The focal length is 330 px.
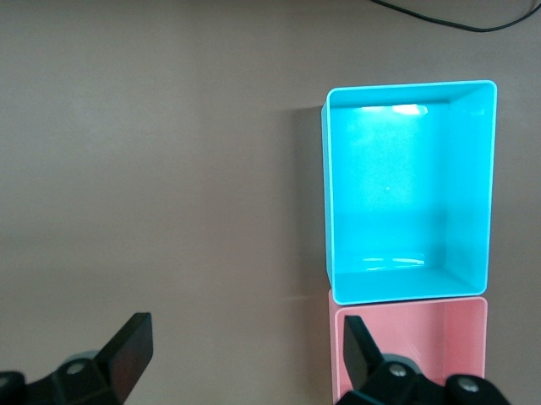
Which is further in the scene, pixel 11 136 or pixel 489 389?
pixel 11 136

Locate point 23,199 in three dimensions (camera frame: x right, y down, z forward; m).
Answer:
(-0.426, -0.007, 0.553)

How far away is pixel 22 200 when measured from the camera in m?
0.553

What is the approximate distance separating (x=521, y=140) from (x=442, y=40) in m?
0.222

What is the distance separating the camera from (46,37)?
512mm

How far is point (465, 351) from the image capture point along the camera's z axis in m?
0.566

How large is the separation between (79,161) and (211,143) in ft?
0.735

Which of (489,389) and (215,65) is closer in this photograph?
(489,389)

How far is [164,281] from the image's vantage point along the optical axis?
0.585 metres

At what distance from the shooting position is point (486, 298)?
61.0 centimetres

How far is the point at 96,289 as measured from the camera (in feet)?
1.917

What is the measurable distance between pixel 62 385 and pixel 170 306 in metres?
0.527

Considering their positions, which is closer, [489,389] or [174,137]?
[489,389]

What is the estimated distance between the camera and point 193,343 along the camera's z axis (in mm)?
607

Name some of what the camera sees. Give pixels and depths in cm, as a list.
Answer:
- blue bin [330, 203]: 46.6 cm

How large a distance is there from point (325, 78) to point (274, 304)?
0.403m

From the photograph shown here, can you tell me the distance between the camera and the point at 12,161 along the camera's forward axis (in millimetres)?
542

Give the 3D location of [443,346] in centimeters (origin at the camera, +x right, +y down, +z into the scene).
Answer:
(32.8, 27.4, 62.2)
